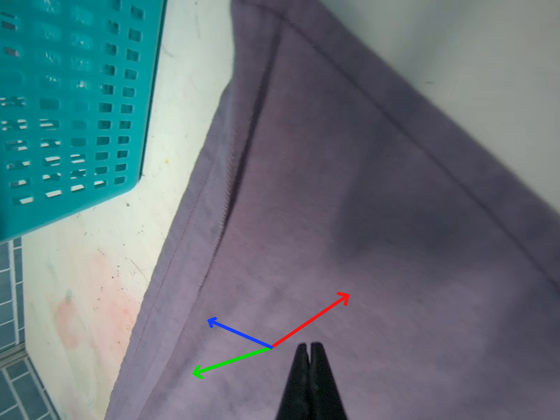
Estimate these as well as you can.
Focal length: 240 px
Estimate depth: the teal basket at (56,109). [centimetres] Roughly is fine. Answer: 14 cm.
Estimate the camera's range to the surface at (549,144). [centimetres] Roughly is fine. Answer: 7 cm.
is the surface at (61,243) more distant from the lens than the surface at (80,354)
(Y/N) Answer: N.
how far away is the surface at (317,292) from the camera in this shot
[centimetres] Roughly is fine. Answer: 13 cm.
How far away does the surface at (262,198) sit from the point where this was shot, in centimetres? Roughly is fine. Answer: 14 cm.
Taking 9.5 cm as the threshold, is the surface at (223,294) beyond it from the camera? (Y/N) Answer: Y.
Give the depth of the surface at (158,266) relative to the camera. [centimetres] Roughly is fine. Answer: 23 cm.
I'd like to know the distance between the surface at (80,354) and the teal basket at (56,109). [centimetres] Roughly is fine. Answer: 48 cm.
